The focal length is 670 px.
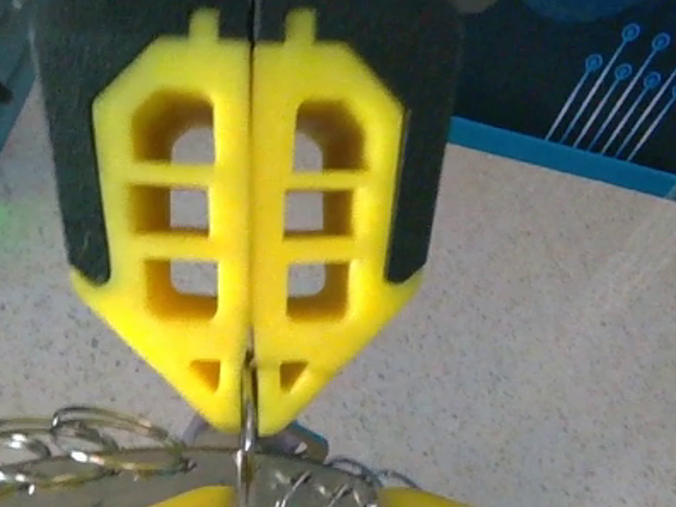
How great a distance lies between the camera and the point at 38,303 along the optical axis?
358 millimetres

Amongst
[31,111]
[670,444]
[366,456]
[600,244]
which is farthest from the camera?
[600,244]

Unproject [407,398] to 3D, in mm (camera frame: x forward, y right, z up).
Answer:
(400, 41, -87)

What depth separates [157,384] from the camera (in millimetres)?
346

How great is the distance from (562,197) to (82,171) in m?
0.631

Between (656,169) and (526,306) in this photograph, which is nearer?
(526,306)

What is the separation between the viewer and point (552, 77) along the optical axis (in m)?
0.715

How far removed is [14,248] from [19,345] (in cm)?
7.3

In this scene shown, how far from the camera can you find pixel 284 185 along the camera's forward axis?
0.089 m

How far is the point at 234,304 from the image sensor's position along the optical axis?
0.314 ft

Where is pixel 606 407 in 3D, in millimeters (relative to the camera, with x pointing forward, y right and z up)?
(457, 180, -104)

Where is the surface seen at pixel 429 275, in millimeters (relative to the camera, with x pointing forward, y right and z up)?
(497, 67, -17)

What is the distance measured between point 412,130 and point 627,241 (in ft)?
2.006

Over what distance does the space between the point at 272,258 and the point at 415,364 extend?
1.126ft

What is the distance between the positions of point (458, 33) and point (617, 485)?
393mm

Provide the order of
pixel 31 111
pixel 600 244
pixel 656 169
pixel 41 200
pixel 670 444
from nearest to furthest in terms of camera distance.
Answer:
1. pixel 41 200
2. pixel 670 444
3. pixel 31 111
4. pixel 600 244
5. pixel 656 169

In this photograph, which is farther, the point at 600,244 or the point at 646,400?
the point at 600,244

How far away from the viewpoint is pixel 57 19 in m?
0.077

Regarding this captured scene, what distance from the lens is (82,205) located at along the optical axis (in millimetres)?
87

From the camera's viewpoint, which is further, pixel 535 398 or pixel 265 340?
pixel 535 398

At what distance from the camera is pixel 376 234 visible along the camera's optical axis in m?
0.095

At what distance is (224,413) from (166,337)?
0.016 metres

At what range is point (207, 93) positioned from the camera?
0.083 meters
